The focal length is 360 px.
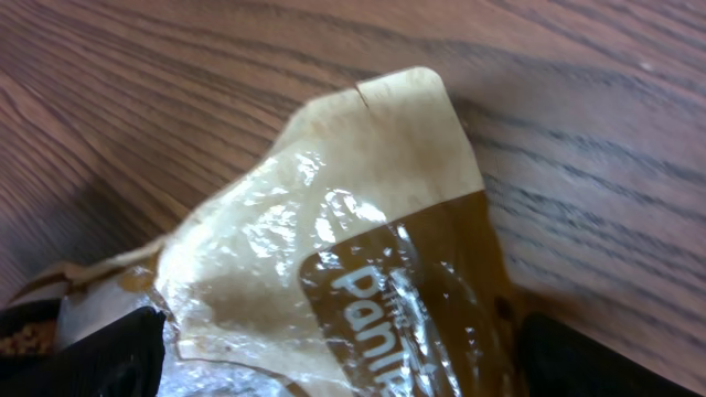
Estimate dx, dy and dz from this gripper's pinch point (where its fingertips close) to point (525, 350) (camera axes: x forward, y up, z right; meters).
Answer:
(-0.003, -0.005, 0.046)

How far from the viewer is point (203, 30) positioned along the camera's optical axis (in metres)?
0.145

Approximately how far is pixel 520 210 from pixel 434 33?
6.4 cm

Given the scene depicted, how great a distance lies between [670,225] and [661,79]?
4.1cm

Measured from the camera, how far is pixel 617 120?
10.3 cm

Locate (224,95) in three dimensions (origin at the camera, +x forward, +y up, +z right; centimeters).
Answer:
(14.3, 4.1, -5.0)

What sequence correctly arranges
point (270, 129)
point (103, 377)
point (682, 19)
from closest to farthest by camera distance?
point (103, 377) < point (682, 19) < point (270, 129)

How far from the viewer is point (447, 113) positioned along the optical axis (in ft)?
0.374

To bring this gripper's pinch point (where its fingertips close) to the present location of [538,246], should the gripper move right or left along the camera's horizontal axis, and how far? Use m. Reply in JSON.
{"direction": "right", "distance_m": 0.059}

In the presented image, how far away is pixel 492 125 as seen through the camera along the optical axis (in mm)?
113

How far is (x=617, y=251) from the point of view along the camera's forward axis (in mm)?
104

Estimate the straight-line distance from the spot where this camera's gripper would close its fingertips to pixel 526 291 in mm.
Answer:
59

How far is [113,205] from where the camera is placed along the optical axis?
0.536ft

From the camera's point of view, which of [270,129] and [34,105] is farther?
[34,105]

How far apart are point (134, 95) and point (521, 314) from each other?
17.7cm

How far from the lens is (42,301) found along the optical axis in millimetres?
145

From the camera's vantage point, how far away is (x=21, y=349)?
142 mm

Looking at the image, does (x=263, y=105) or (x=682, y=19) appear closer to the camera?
(x=682, y=19)

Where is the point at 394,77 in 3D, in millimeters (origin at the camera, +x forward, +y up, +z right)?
(119, 40, 15)

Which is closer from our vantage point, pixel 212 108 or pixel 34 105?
pixel 212 108

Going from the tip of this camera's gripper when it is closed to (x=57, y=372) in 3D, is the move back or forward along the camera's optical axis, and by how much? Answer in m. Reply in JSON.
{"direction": "back", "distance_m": 0.033}

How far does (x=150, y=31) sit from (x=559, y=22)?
15.8 cm

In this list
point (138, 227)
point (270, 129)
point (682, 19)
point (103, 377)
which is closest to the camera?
point (103, 377)

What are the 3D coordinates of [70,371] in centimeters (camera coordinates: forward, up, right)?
(6.4, -3.2, -5.1)

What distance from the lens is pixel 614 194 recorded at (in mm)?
104

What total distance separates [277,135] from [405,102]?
51 millimetres

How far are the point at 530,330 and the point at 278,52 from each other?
4.85 inches
